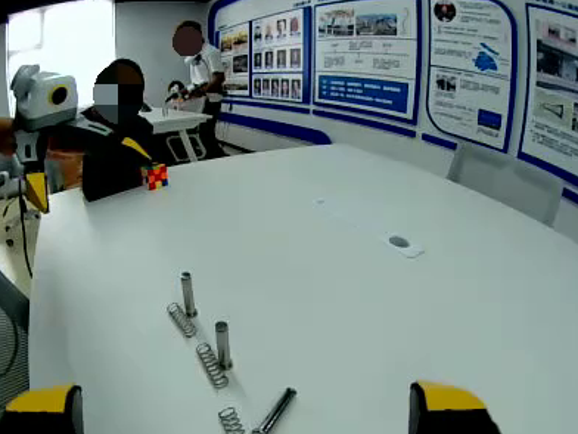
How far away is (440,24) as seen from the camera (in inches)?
68.41

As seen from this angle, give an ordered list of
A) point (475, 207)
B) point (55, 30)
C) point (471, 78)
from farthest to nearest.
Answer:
point (55, 30)
point (471, 78)
point (475, 207)

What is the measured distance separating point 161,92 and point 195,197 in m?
4.350

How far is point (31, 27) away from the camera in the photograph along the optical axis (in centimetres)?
259.4

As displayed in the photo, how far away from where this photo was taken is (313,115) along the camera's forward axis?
3085 millimetres

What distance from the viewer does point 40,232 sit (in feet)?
1.648

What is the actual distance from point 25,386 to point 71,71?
15.321 ft

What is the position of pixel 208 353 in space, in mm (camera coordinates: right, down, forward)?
(-79, 138, 286)

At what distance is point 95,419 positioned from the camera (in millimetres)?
193

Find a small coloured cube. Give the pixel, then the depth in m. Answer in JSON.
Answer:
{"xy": [155, 177], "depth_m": 0.730}

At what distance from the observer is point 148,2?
354.1 cm

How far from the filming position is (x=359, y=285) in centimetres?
42.1

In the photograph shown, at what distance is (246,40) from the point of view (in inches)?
140.85

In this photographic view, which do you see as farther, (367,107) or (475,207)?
(367,107)

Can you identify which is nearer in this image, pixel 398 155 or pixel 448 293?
pixel 448 293

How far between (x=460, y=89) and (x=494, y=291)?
193.0 cm

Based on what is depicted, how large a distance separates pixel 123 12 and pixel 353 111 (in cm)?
365.7

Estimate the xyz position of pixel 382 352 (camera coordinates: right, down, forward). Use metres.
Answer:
(0.107, 0.144, 0.308)
